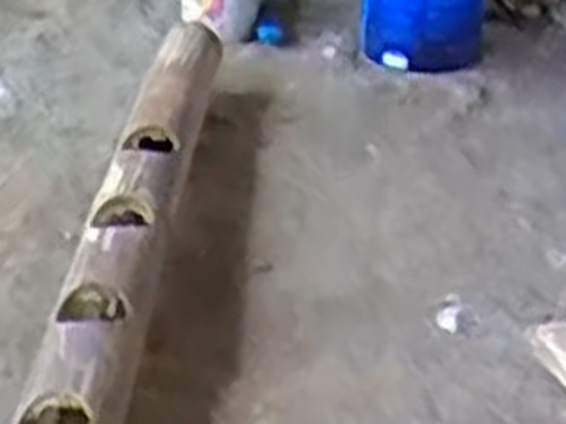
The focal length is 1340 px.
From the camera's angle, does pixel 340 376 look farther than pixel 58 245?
No

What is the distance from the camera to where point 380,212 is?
144.2 centimetres

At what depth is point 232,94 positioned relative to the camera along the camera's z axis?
5.481 feet

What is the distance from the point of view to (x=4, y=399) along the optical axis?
113.6 cm

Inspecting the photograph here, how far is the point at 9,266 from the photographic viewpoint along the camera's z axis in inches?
53.03

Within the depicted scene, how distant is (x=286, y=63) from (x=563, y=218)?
1.540 feet

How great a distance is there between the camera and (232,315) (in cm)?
128.0

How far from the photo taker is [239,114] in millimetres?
1633

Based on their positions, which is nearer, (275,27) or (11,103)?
(11,103)

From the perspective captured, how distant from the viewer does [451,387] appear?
45.82 inches

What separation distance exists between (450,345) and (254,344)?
0.586 ft

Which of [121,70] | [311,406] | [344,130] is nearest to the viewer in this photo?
[311,406]

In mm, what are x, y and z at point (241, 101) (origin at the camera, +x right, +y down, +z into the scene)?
(-51, -136, 1655)

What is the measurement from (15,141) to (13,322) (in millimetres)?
406

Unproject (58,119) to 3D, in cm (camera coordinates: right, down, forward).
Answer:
(-27.5, -11.4, 166.3)

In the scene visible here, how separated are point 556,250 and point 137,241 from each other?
428mm

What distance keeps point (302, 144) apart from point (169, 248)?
336 mm

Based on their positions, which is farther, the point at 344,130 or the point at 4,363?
the point at 344,130

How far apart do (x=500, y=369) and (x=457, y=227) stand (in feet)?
0.847

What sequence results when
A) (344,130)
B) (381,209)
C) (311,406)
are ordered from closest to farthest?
(311,406)
(381,209)
(344,130)

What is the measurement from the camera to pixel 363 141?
159.8cm

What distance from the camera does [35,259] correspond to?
1.349m

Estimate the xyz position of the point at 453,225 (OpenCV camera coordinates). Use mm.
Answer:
(180, 14, 1407)
